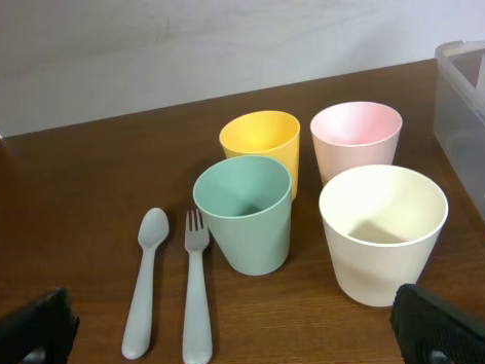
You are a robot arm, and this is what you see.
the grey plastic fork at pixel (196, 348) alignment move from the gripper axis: 29 millimetres to the left; 142 millimetres down
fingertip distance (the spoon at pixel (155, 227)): 275 millimetres
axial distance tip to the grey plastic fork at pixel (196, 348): 96 millimetres
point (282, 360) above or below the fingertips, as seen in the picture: below
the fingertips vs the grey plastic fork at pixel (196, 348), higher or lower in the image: higher
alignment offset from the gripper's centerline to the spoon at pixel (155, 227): 87 millimetres to the left; 125 millimetres down
